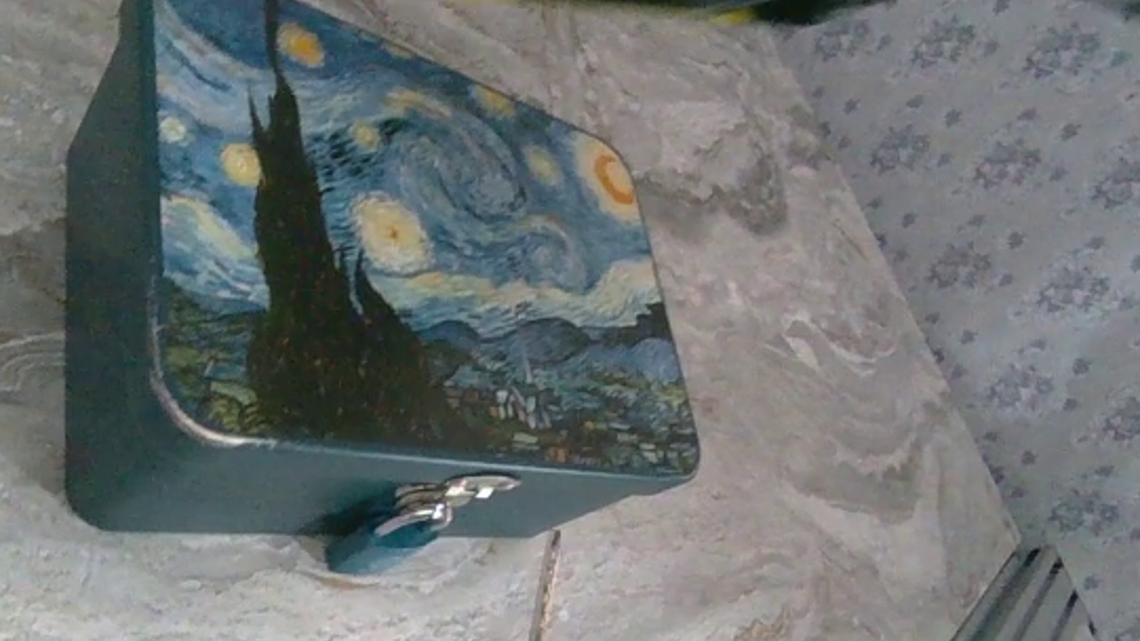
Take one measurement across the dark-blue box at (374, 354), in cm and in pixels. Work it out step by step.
Real size ≈ 15.4 cm
Endpoints: (336, 567), (428, 59)
Size in the image = √((428 − 336)² + (567 − 59)²) = 516 px
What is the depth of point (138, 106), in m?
0.18
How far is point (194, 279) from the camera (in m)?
0.17
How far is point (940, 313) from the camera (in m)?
0.73
